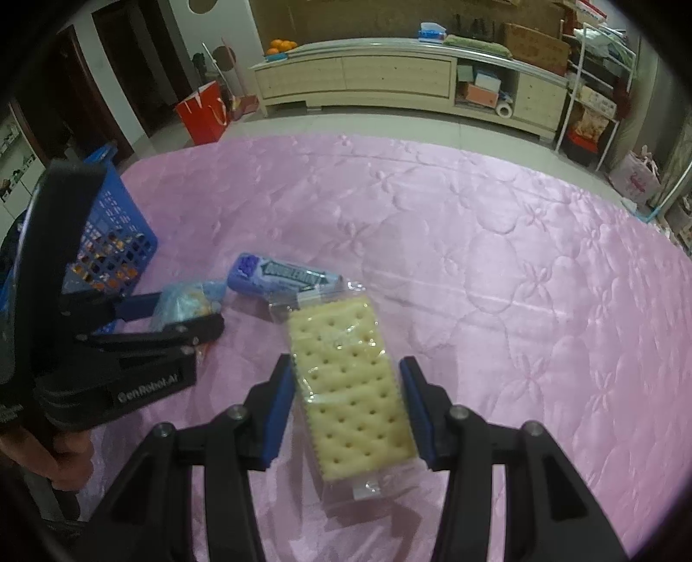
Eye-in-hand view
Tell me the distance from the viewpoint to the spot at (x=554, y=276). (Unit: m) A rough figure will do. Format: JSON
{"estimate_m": 0.16}
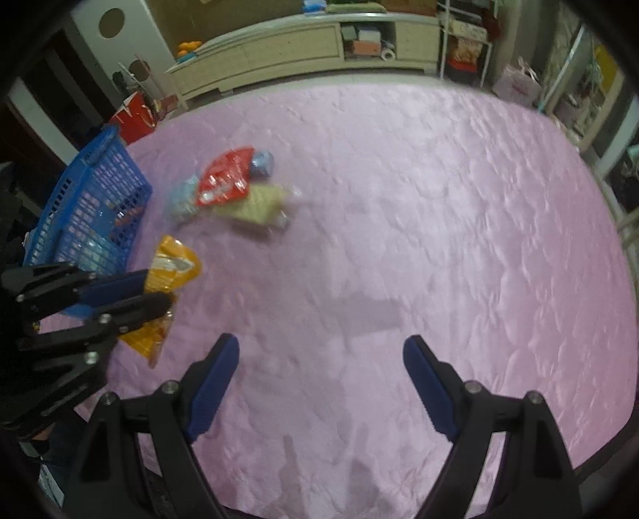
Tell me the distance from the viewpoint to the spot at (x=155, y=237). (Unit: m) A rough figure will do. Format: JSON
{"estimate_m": 0.26}
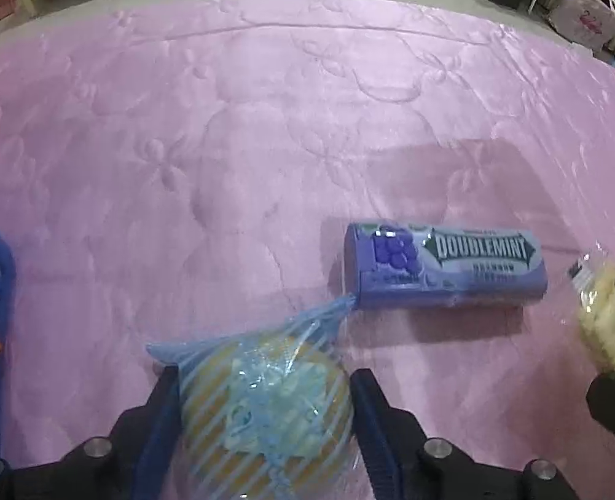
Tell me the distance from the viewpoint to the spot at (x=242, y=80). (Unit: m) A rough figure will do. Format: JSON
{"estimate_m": 0.18}
